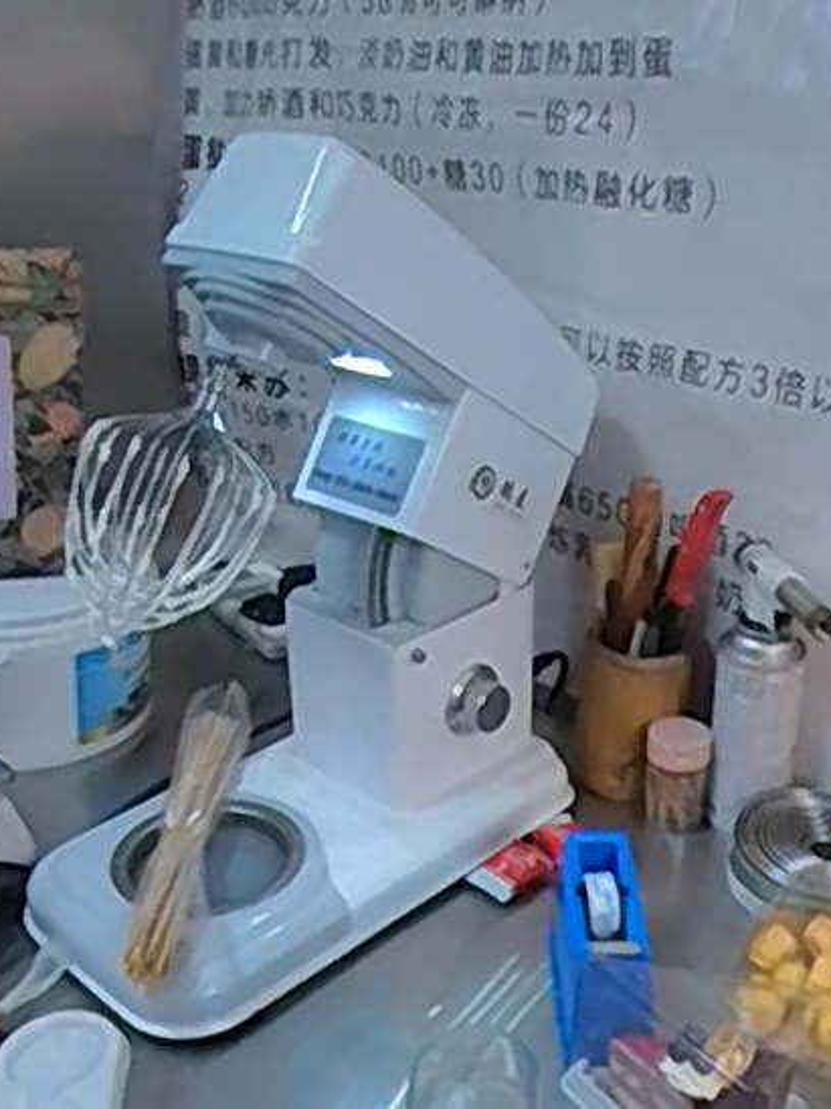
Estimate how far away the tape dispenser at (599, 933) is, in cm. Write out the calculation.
Opposite edges: (581, 830), (602, 1061)
Physical size ≈ 15.3 cm
Size in the image = √((602 − 581)² + (1061 − 830)²) = 232 px
Focal length ≈ 1280 px
Depth = focal length × physical size ÷ size in the image = 1280 × 15.3 ÷ 232 = 84.4 cm
